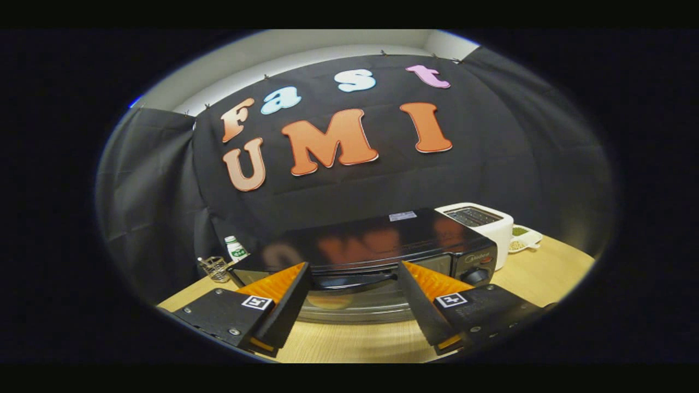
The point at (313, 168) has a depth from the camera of 73 centimeters.
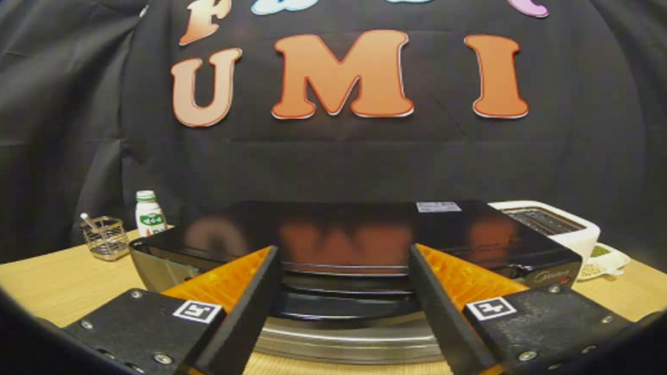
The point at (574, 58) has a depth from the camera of 54 centimeters.
